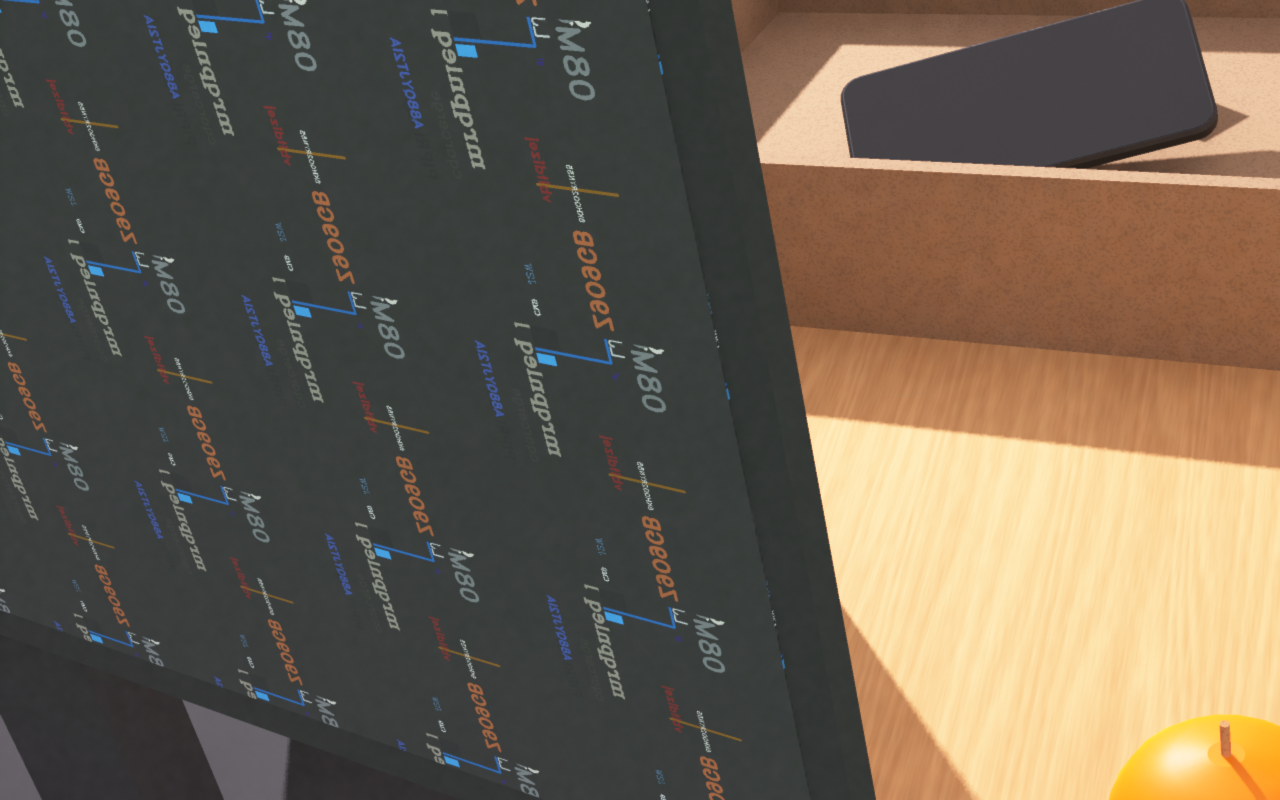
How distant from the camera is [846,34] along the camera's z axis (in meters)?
1.053

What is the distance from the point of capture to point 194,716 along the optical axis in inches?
26.60

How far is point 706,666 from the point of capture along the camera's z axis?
381mm

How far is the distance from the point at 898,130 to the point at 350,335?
0.542 meters

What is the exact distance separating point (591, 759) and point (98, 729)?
0.210 m

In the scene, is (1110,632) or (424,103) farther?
(1110,632)

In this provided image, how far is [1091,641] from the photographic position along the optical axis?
636 mm

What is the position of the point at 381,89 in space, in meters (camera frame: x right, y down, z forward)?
(-0.044, -0.052, 0.342)

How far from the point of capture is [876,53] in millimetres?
1026

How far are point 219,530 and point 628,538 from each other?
12.3 cm

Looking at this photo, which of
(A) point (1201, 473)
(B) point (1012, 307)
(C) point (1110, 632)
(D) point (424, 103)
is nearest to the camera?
(D) point (424, 103)

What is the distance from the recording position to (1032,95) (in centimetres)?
87.5

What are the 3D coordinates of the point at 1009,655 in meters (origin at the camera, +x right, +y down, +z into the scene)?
(0.116, 0.080, 0.638)

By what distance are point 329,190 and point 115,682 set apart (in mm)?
252

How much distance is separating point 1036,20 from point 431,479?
70.0 centimetres

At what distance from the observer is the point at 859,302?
805 millimetres

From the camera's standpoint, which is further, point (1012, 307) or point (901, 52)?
point (901, 52)

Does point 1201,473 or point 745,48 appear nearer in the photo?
point 1201,473

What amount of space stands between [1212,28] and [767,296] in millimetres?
717

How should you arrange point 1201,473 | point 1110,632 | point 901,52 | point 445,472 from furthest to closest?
point 901,52
point 1201,473
point 1110,632
point 445,472

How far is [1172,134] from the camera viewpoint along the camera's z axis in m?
0.845

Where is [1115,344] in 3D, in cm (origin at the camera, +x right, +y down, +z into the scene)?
(17.9, -2.1, 76.2)

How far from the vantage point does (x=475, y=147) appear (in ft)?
1.105
